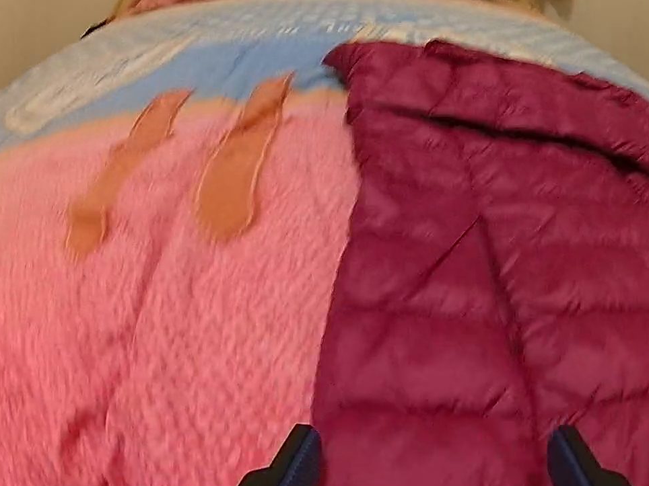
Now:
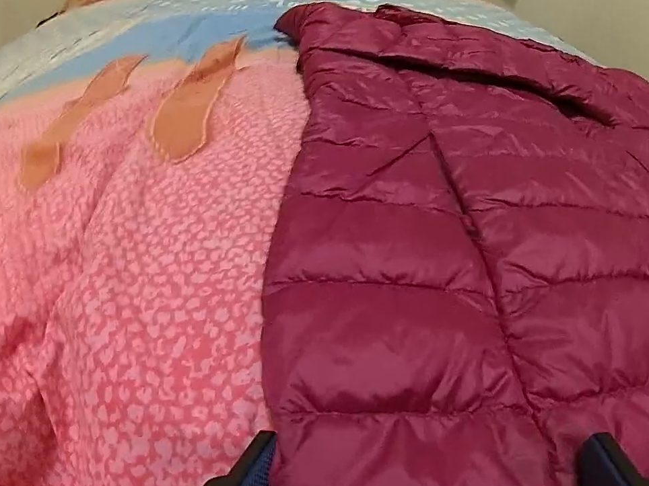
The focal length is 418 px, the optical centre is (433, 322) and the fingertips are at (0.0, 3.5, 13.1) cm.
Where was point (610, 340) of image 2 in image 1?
[636, 466]
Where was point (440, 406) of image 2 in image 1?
out of view
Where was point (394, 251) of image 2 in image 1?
[438, 375]
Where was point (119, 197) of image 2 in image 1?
[168, 288]
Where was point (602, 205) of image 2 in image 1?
[647, 303]
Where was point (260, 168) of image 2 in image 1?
[308, 259]
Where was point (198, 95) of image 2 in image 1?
[245, 153]
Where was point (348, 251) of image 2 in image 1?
[394, 376]
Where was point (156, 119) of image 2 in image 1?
[202, 185]
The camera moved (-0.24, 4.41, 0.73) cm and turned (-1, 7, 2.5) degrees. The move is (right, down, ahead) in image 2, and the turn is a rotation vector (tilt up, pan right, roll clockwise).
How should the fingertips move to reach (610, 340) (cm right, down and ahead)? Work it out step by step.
In image 1: (636, 466)
Lens distortion: too large to triangulate
Depth ≈ 14.6 cm
Right of the camera ≈ 6.6 cm
Down from the camera ≈ 0.7 cm
From the fingertips = (right, down, depth) - fingertips = (6.6, 0.7, 14.6) - (0.0, 3.5, 13.1) = (6.6, -2.8, 1.5) cm
Between the fingers? no
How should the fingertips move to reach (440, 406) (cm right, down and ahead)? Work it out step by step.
In image 1: out of view, so can't triangulate
Depth ≈ 12.1 cm
Right of the camera = (x - centre x) · depth / focal length = (440 - 433) · 12.1 / 418 = 0.2 cm
Down from the camera = (y - centre y) · depth / focal length = (406 - 322) · 12.1 / 418 = 2.4 cm
From the fingertips = (right, down, depth) - fingertips = (0.2, 2.4, 12.1) - (0.0, 3.5, 13.1) = (0.2, -1.1, -1.0) cm
Between the fingers? maybe
